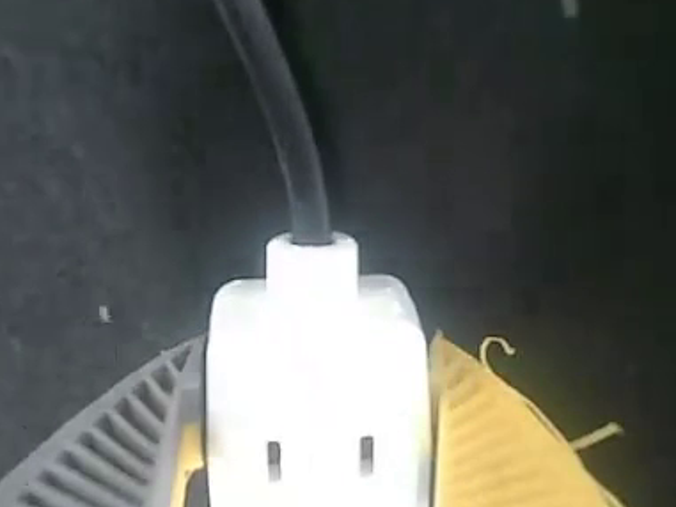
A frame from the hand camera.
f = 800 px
Along the viewing direction, how far away is the point at x=623, y=18 in cm?

9.6 centimeters.

Say the depth of the outlet socket seen at x=314, y=436. Give it in cm.

11.2 centimeters.

distance from camera to the point at x=187, y=272 in cm?

11.5 centimeters.

depth from camera for the point at x=393, y=29
Give it in cm.

9.5 centimeters.

Calculate the distance from the outlet socket seen at x=314, y=436 to the point at x=458, y=436. Give it in cm.

2.0 centimeters.

From the camera, how far is the point at x=458, y=436 in cm?

10.7 centimeters.

If I'm looking through this camera, how far away is the point at x=298, y=6 in cm?

9.4 centimeters.

